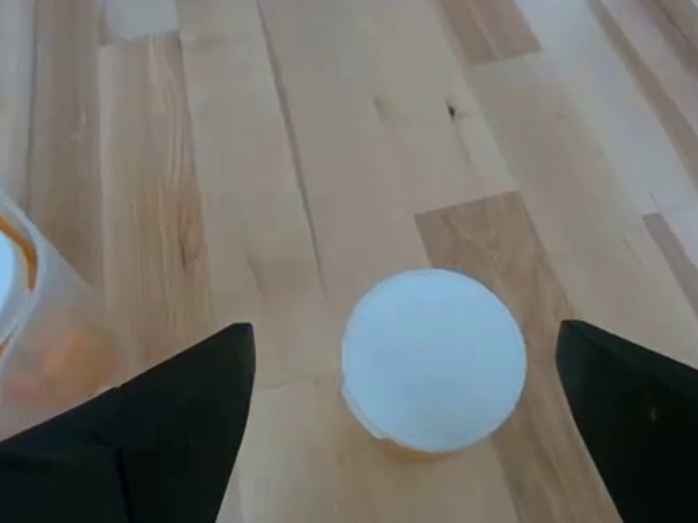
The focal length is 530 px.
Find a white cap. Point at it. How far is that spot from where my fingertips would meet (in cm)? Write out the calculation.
Where the fingertips would meet: pixel (412, 345), depth ≈ 11.0 cm
White cap: pixel (433, 357), depth ≈ 12.8 cm
Ahead = object depth − fingertip depth = 12.8 − 11.0 = 1.8 cm
Right of the fingertips ≈ 0.7 cm
Down from the fingertips ≈ 0.6 cm
Total distance = √(ahead² + right² + down²) = √(1.8² + 0.7² + 0.6²) = 2.0 cm
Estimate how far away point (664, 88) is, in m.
0.247
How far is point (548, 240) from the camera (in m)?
0.214
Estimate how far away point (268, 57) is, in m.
0.269
